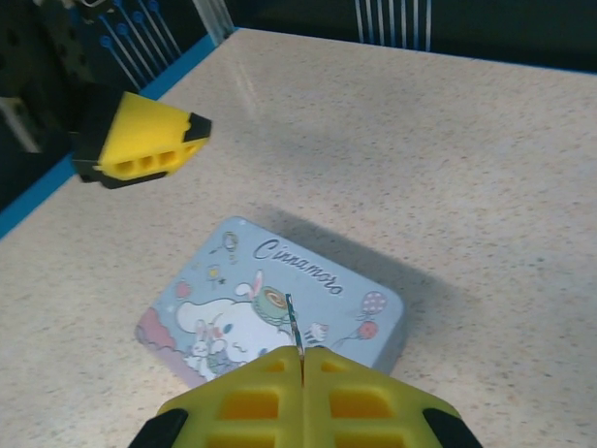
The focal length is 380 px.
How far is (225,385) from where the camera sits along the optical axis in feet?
0.234

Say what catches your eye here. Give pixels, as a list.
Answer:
- key (293,322)

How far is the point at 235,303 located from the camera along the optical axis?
0.284 metres

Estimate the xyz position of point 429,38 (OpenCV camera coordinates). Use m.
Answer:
(0.185, -0.261, 0.531)

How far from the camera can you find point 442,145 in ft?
1.381

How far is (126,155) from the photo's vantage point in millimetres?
207

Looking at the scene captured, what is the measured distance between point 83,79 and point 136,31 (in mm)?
528

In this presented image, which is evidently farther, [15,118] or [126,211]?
[126,211]

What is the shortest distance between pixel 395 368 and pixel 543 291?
13.5 centimetres

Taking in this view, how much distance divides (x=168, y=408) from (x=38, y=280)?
1.649ft

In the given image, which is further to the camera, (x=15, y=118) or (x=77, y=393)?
(x=77, y=393)

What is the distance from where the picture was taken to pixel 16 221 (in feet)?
1.853

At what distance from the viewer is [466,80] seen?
0.472 m

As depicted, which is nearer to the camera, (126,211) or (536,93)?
(536,93)

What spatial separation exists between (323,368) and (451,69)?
0.511m

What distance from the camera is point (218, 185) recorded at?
0.479 m

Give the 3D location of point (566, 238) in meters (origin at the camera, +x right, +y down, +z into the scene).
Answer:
(0.231, 0.012, 0.324)

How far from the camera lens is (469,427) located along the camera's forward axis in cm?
26.4
